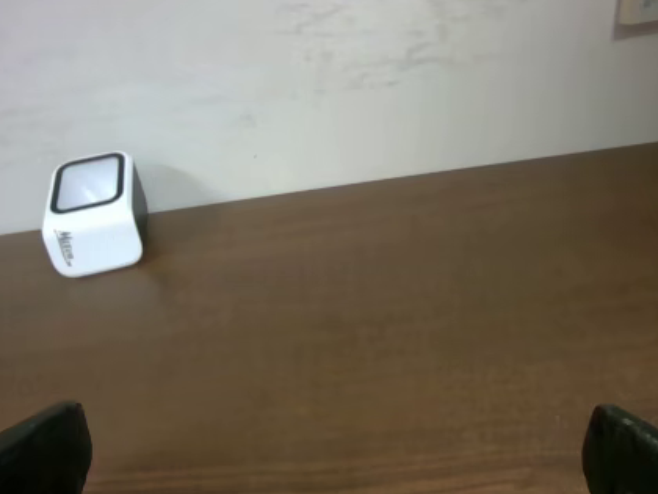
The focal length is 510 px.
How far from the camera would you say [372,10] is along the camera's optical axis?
53.1 cm

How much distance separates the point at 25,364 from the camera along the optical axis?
1.349 ft

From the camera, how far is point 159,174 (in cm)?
62.1

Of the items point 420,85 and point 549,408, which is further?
point 420,85

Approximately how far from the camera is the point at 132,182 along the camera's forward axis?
537mm

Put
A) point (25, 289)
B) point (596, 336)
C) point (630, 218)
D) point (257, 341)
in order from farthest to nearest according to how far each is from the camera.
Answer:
1. point (25, 289)
2. point (630, 218)
3. point (257, 341)
4. point (596, 336)

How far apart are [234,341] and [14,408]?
0.531 feet

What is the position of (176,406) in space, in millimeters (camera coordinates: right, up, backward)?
(-103, -108, -345)

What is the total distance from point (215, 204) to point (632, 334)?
47.1 cm

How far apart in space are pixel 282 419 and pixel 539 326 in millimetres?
190

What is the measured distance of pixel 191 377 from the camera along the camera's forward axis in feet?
1.208

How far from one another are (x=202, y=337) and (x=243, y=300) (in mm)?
53

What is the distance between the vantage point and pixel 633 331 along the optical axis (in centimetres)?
34.1

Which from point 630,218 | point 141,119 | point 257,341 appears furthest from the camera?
point 141,119

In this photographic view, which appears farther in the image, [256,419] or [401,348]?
[401,348]

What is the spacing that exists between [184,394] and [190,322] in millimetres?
86

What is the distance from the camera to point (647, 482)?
0.076 metres

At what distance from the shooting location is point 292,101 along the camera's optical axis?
0.579 meters

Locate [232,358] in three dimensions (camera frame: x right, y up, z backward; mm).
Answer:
(-72, -83, -380)

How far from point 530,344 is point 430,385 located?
0.078 metres

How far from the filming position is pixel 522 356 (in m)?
0.336

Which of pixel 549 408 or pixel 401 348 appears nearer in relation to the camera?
pixel 549 408

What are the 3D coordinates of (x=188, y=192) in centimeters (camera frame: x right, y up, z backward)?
(-17.4, 6.8, -63.4)
